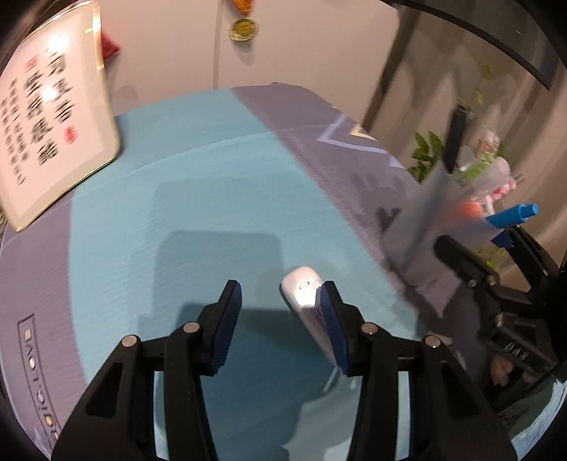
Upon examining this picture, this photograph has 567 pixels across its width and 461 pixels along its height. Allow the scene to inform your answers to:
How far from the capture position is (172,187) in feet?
0.586

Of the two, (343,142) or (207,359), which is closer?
(207,359)

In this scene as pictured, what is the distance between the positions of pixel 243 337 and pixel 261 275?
0.045 metres

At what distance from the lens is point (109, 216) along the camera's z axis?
15.0cm

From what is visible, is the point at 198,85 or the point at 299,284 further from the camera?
the point at 198,85

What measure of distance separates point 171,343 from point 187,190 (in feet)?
0.483

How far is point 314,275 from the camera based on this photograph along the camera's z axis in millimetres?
138

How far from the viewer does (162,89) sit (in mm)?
380

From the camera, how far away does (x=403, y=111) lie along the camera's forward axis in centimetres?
63.1

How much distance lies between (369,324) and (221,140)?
23.2 cm

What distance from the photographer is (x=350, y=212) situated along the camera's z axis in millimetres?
197

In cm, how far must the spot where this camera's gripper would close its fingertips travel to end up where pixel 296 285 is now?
0.8

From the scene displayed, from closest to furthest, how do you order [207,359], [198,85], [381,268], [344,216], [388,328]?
[207,359] → [388,328] → [381,268] → [344,216] → [198,85]

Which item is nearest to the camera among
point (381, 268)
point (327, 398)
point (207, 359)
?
point (207, 359)

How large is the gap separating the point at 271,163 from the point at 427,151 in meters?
0.423

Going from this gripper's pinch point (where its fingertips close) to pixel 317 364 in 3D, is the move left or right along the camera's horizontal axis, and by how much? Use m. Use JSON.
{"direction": "right", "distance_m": 0.021}

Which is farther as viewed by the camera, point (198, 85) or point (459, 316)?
point (198, 85)

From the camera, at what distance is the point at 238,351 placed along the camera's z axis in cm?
11.7

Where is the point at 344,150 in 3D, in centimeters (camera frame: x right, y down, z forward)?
(7.6, -10.2, 25.5)

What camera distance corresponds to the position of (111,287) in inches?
4.71

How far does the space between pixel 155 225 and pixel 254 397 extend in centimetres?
14.6

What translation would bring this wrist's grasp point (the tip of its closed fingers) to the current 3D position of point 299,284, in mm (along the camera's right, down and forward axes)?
(10, -2, 3)

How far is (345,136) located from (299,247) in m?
0.195

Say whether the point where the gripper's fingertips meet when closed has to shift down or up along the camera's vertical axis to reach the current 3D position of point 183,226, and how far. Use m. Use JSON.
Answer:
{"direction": "up", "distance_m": 0.039}

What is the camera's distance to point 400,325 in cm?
14.0

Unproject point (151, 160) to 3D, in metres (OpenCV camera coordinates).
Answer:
(-0.144, -0.077, 0.194)

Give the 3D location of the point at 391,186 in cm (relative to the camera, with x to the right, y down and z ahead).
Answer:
(12.8, -5.4, 23.3)
